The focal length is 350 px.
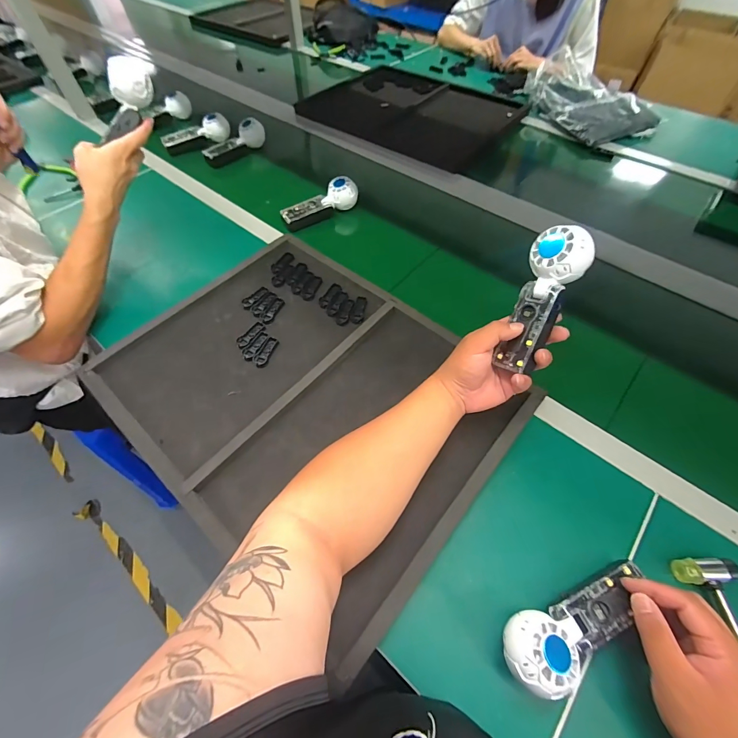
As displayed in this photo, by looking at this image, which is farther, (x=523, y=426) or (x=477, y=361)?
(x=523, y=426)

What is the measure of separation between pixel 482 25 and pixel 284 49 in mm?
774

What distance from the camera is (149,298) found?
0.66 metres

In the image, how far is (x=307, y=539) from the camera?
12.49 inches

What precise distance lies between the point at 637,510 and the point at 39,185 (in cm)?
142.1

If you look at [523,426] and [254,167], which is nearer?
[523,426]

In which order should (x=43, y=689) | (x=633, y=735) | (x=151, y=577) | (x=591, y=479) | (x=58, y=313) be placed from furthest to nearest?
1. (x=151, y=577)
2. (x=43, y=689)
3. (x=58, y=313)
4. (x=591, y=479)
5. (x=633, y=735)

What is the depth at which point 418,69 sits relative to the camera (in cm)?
124.8

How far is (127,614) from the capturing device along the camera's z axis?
0.94 meters

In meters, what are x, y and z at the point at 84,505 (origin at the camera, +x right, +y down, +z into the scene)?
(-0.969, 0.465, 1.187)

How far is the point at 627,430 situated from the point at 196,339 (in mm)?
964

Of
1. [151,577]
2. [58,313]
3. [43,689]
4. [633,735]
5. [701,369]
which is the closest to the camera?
[633,735]

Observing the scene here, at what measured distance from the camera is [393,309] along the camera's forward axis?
23.07 inches

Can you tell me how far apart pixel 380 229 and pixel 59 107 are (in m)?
1.32

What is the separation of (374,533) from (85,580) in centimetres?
111.1

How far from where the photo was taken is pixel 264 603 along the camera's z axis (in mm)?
232

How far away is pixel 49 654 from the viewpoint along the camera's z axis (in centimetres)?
73.6

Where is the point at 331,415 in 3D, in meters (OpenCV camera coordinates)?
(-0.052, 0.066, 0.492)

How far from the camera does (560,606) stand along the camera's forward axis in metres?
0.36

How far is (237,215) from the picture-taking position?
772 millimetres

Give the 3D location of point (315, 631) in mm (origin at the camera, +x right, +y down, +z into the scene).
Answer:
(-36, 180, 239)

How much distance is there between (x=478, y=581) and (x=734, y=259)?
1130 mm

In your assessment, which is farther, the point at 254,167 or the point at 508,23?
the point at 508,23
